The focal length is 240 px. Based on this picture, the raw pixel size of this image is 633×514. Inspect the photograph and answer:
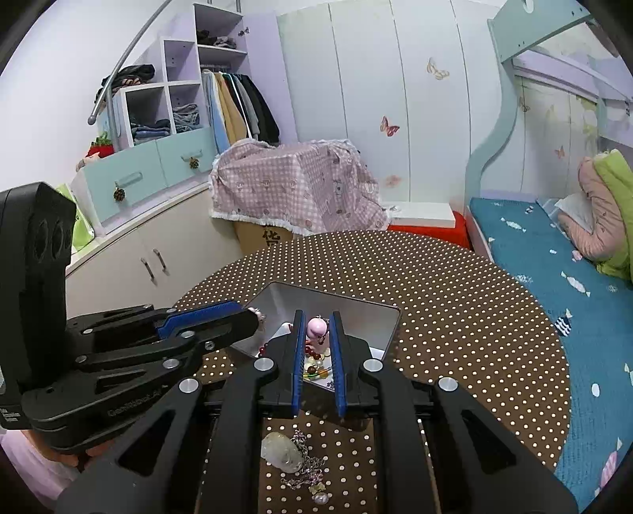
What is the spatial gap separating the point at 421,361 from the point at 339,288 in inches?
6.40

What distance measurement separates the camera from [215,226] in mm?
1135

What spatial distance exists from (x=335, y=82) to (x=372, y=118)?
13.52 inches

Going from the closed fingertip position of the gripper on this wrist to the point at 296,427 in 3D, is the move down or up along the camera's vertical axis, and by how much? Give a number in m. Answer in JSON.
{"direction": "down", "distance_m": 0.115}

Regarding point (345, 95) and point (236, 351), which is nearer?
point (236, 351)

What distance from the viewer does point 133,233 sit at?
2.410ft

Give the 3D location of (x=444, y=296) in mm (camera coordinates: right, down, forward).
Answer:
(171, 51, 293)

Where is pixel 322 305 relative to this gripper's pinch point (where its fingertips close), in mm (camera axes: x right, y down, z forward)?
(5, 11, 114)

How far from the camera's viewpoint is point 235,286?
0.393m

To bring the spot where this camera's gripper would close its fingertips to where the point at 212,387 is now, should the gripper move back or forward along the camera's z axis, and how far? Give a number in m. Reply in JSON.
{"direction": "back", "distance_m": 0.060}

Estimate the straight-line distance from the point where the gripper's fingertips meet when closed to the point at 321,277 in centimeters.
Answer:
25.1

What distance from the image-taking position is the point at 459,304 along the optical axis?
27.3 cm

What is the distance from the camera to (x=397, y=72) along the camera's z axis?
1102 millimetres

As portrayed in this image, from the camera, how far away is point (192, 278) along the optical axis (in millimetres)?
1024

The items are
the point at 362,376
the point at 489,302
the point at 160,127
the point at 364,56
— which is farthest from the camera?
the point at 364,56

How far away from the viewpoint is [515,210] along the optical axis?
42.01 inches

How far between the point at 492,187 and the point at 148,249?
1879 mm

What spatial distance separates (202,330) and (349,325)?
0.510 ft

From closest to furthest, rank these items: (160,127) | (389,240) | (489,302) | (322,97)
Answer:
(489,302), (389,240), (160,127), (322,97)

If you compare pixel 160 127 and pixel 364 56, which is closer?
pixel 160 127

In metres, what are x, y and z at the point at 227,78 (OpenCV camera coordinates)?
(-0.521, -1.058, 1.081)

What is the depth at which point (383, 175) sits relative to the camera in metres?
1.504

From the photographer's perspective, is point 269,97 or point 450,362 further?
point 269,97

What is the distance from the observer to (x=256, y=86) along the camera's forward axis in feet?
4.373

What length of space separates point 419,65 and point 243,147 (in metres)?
1.163

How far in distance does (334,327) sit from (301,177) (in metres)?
0.884

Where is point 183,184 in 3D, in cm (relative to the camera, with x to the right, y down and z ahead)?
(-64.5, -35.4, 102.4)
